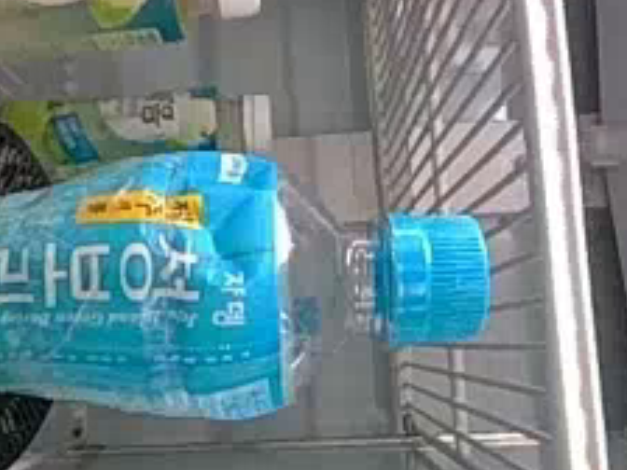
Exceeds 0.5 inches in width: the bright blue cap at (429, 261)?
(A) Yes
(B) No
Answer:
(A) Yes
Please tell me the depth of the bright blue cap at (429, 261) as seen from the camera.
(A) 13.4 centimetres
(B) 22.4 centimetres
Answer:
(A) 13.4 centimetres
